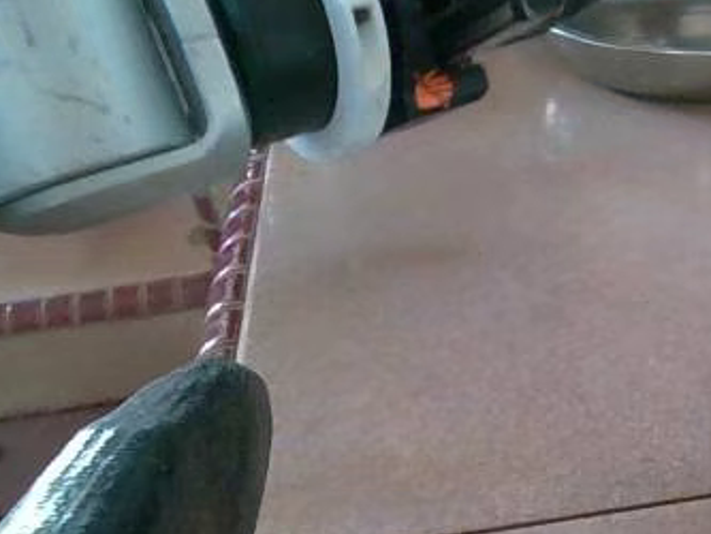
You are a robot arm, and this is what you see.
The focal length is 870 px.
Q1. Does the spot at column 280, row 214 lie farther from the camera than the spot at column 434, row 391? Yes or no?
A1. Yes.

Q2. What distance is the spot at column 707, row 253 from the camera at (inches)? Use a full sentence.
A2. In this image, the depth of the spot at column 707, row 253 is roughly 10.2 inches.

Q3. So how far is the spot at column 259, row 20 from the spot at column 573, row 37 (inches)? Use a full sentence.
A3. Between the spot at column 259, row 20 and the spot at column 573, row 37, the distance is 7.7 inches.

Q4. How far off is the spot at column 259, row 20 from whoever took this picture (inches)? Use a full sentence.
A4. Relative to the camera, the spot at column 259, row 20 sits at a depth of 8.1 inches.

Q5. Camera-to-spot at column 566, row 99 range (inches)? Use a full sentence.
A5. Relative to the camera, the spot at column 566, row 99 sits at a depth of 14.2 inches.

